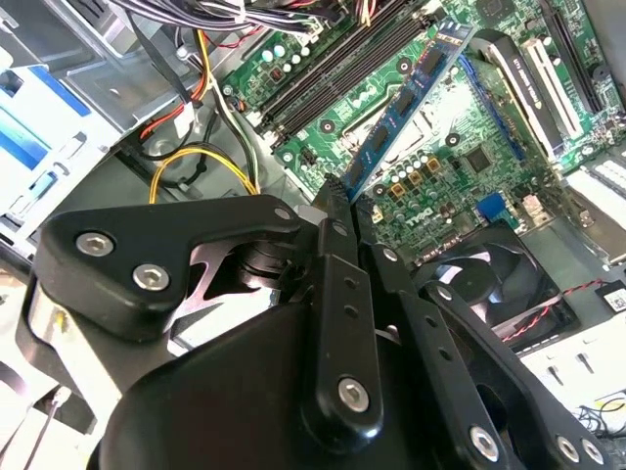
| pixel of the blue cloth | not in view |
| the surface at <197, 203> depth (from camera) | 99 millimetres |
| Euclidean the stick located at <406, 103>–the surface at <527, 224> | 228 millimetres |
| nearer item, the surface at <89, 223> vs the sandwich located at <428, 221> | sandwich not found |
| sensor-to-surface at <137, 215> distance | 85 millimetres |
